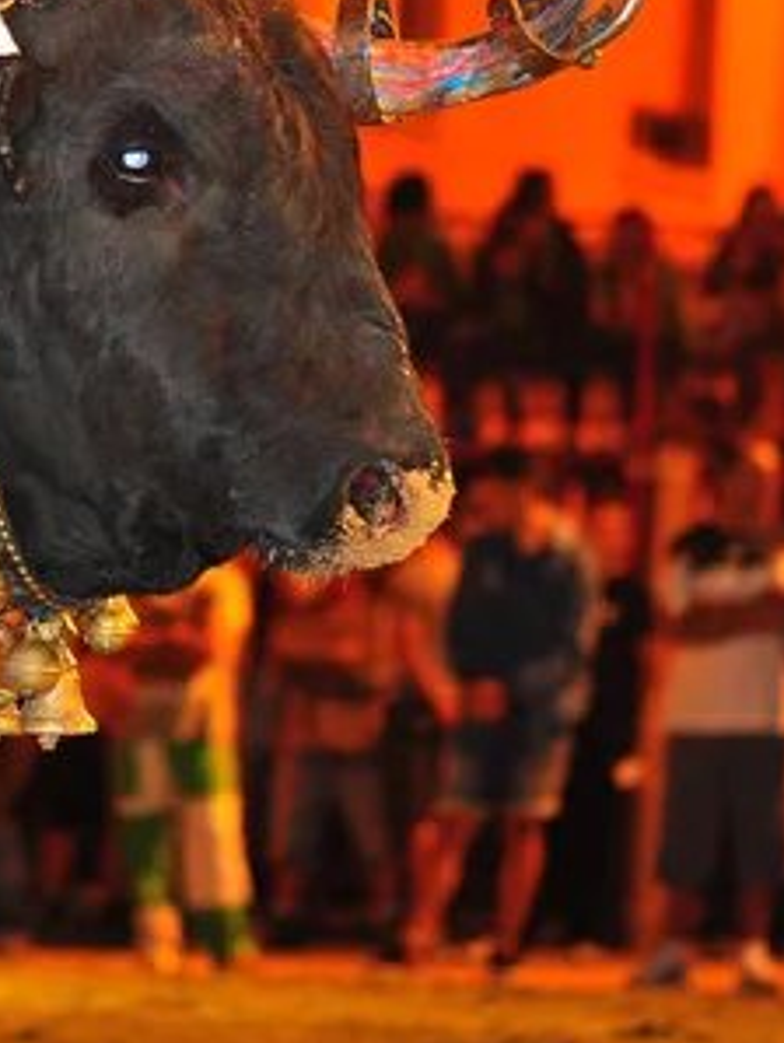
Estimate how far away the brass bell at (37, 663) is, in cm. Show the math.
Opposite edges: (32, 635), (32, 698)
Physical size ≈ 7.7 cm
Size in the image = 698 − 635 = 63 px
Focal length ≈ 4580 px
Distance = focal length × physical size ÷ size in the image = 4580 × 7.7 ÷ 63 = 559.8 cm
